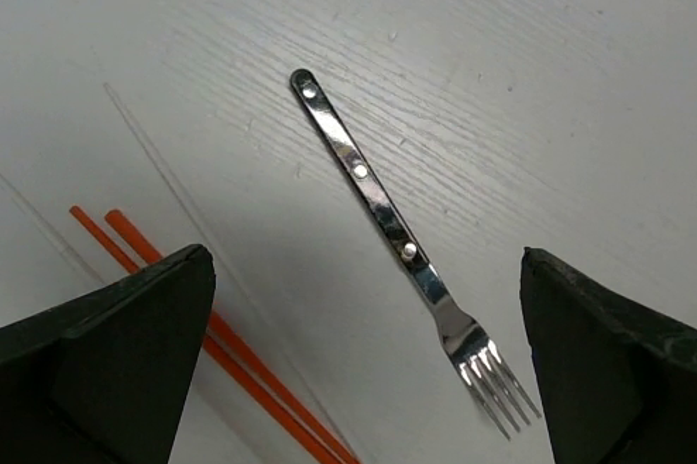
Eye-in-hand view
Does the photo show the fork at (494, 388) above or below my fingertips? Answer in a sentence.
In the photo, the fork at (494, 388) is below the fingertips.
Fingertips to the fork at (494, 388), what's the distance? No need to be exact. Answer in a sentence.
Distance is 18 cm.
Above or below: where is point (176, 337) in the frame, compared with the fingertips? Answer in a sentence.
Point (176, 337) appears below the fingertips in the frame.
